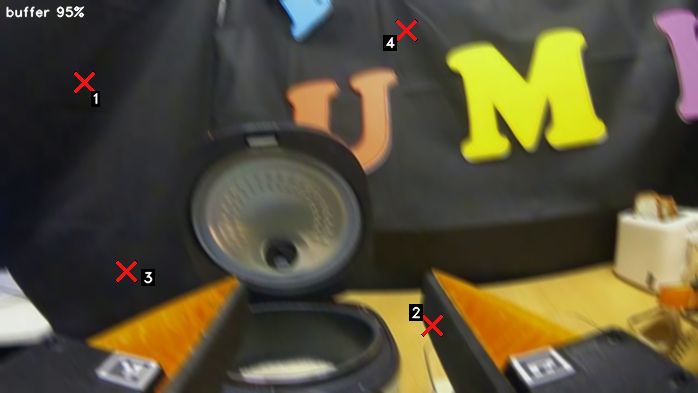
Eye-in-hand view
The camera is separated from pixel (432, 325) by 140 millimetres.
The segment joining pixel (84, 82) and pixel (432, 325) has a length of 992 millimetres.
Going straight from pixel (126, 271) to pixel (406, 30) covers 1040 millimetres.
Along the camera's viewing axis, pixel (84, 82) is 683 millimetres out.
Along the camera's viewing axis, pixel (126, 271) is 803 millimetres out.
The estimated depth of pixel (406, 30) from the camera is 770 millimetres.
